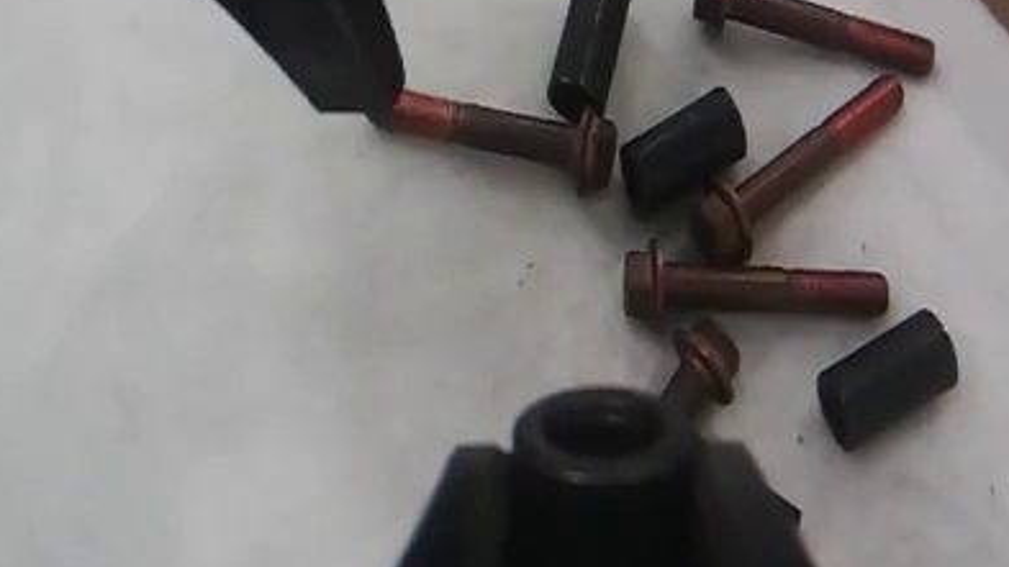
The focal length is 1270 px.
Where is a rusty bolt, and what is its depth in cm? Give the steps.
Position in the image: (658, 286)
Edges: (625, 280), (884, 280)
Apparent span = 884 - 625 = 259 px
Physical span ≈ 6.1 cm
Depth = focal length · physical span / apparent span = 1270 · 6.1 / 259 = 29.9 cm
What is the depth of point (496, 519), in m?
0.103
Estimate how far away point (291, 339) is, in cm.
29.2
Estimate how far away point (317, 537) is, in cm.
27.3
